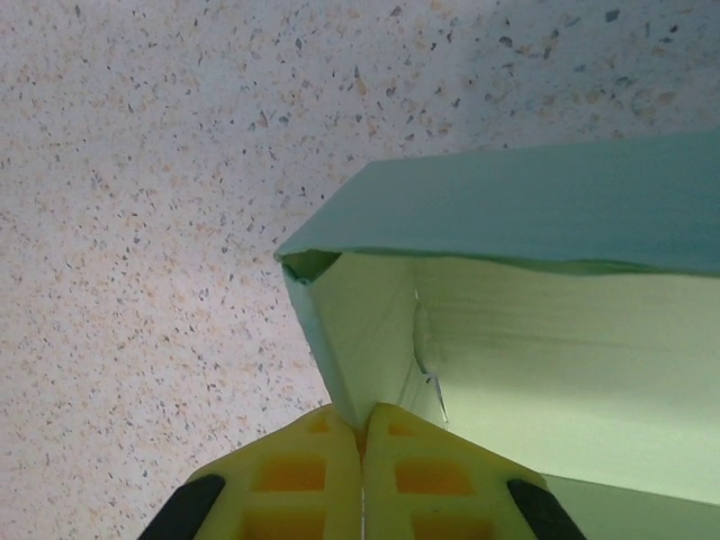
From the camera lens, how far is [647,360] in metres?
0.108

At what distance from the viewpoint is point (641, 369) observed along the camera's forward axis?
10.9 cm

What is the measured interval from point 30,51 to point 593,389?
289 millimetres

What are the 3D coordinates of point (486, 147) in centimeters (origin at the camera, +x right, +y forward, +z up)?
(3.7, 12.7, 3.5)

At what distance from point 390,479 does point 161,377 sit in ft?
0.554

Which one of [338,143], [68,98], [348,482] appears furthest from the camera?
[68,98]

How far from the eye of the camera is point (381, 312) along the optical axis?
0.315 ft

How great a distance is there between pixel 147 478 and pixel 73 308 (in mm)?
95

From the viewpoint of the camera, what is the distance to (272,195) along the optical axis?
162mm

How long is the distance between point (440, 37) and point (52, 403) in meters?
0.272

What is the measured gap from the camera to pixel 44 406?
25.0 cm

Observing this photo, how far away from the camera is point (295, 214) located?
0.520 feet

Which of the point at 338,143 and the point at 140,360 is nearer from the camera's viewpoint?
the point at 338,143

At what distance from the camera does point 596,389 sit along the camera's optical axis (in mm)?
115

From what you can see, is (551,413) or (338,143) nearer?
(551,413)

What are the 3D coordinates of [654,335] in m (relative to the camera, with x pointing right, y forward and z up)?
(0.071, 0.105, -0.016)

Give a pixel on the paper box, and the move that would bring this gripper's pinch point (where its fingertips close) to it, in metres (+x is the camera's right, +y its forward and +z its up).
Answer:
(529, 339), offset (0.044, 0.024, 0.016)

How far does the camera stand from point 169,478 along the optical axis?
0.677ft
